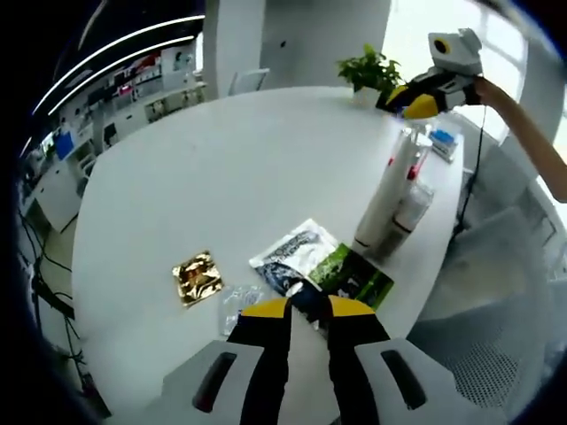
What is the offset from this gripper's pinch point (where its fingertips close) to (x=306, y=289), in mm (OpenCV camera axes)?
(10, 36, 88)

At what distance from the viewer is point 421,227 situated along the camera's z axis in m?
0.30

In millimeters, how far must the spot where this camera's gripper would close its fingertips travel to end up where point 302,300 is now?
92

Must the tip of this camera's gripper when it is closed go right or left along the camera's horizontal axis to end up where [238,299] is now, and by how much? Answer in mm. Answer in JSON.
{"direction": "left", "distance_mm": 72}

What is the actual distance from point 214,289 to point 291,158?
1.034 feet

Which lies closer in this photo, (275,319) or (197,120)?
(275,319)

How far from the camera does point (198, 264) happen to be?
224 mm

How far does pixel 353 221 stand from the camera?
0.29m

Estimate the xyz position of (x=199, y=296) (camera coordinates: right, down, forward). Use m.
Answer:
(-0.126, 0.098, 0.195)

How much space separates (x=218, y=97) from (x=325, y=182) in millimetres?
2476

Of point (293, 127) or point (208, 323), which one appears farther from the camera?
point (293, 127)

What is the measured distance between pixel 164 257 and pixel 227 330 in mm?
147

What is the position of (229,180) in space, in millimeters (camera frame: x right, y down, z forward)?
(-139, -73, 343)

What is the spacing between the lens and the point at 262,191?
0.33m

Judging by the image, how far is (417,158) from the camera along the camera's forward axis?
0.18m

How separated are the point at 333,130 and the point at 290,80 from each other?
255.1 cm

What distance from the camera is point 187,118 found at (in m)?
0.62

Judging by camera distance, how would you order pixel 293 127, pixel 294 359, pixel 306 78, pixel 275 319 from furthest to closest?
pixel 306 78
pixel 293 127
pixel 294 359
pixel 275 319

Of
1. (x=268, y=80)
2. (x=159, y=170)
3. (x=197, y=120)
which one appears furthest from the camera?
(x=268, y=80)

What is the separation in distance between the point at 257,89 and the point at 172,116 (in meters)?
0.73

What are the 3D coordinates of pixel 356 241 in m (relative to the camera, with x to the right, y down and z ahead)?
(0.072, 0.030, 0.235)

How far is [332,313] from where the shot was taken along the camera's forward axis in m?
0.08

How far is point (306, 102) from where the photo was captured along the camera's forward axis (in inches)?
31.03

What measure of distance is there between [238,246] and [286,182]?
0.16 metres

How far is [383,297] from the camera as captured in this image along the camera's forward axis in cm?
21.0

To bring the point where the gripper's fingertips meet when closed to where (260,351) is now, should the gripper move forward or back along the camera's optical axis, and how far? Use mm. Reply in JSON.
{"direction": "back", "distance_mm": 68}

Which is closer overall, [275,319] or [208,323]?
[275,319]
